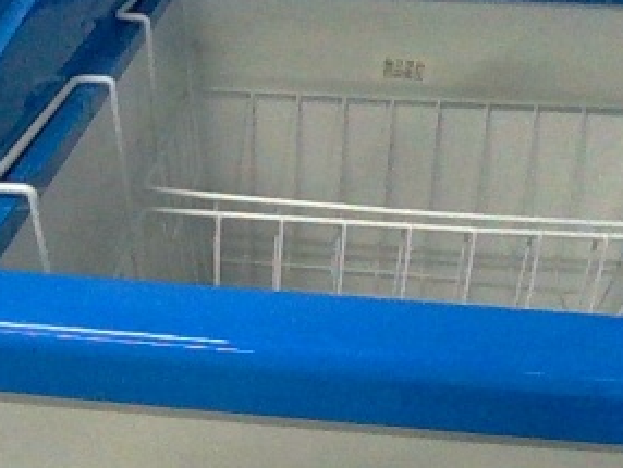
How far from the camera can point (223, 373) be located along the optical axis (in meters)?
0.221

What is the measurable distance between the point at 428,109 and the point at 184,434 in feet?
1.787

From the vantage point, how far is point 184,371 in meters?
0.222

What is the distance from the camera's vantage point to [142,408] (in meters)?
0.231

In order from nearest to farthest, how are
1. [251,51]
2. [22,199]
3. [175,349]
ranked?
[175,349] < [22,199] < [251,51]

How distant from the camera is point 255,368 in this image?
0.724 feet

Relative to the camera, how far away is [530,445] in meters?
0.231

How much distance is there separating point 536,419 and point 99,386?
0.114m

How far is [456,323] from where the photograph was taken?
0.750ft

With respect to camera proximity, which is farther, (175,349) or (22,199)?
(22,199)

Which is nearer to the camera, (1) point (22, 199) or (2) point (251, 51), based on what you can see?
(1) point (22, 199)

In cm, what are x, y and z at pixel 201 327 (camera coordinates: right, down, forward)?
(-2.9, 2.4, 22.3)

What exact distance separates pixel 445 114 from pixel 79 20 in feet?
1.165

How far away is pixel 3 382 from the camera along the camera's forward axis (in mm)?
227

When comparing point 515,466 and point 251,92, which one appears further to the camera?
point 251,92

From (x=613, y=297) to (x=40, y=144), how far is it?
0.448 meters

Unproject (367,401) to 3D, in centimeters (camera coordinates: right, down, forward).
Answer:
(1.4, 4.3, 22.4)

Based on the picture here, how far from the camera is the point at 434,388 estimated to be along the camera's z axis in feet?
0.722

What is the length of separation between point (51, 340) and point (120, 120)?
0.277m

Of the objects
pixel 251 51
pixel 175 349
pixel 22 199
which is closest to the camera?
pixel 175 349

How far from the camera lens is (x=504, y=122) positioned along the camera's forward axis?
744mm

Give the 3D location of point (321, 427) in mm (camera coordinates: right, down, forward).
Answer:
(2, 52, 232)

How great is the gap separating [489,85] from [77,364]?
1.858 ft
